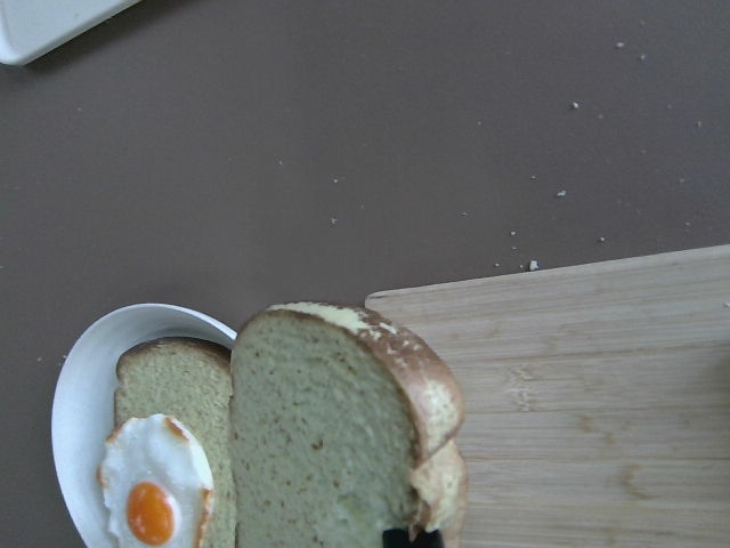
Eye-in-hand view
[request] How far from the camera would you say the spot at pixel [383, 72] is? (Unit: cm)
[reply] I'd estimate 27.9 cm.
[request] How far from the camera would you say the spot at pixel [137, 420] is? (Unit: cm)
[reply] I'd estimate 31.7 cm.
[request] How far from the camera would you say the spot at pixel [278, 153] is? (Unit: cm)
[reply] I'd estimate 30.7 cm.
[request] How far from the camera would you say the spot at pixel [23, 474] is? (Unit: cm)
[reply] I'd estimate 41.9 cm.
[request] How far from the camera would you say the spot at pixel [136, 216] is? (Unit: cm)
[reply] I'd estimate 35.3 cm.
